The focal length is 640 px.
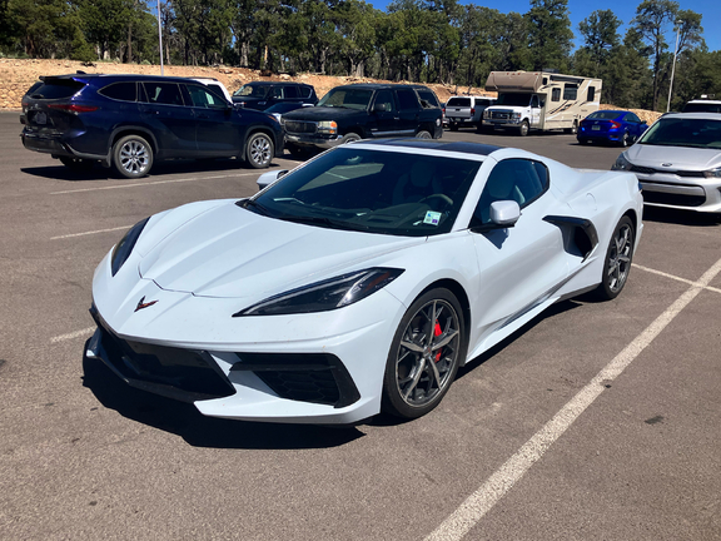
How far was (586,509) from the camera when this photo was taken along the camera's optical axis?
2791 millimetres

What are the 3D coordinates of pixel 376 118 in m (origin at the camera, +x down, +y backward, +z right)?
(-3.59, -15.00, 0.37)

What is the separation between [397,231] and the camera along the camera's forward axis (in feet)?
12.4

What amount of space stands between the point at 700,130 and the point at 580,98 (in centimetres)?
2445

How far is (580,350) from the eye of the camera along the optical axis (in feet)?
15.2

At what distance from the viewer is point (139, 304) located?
3.23 m

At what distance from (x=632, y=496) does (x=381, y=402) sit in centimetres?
124

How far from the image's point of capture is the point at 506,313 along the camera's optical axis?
13.5ft

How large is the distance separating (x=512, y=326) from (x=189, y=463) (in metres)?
2.28

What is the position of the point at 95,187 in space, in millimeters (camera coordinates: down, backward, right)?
(-1392, -10703, -4423)

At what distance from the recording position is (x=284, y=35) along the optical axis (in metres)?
65.2

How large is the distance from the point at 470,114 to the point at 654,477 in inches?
1156

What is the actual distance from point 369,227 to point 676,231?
7011 mm

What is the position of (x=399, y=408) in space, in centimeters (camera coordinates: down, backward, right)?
(72, -331, 21)

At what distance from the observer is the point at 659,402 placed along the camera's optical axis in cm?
384

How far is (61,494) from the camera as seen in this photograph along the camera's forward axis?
2776mm

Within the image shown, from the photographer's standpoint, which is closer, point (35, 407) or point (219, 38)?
point (35, 407)

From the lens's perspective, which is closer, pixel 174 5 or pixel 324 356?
pixel 324 356

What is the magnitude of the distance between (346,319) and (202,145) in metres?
10.3

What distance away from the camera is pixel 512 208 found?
3.82m

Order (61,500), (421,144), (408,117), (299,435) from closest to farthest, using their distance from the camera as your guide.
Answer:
(61,500), (299,435), (421,144), (408,117)

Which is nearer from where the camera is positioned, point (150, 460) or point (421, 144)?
point (150, 460)

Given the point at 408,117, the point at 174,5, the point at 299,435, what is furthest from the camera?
the point at 174,5
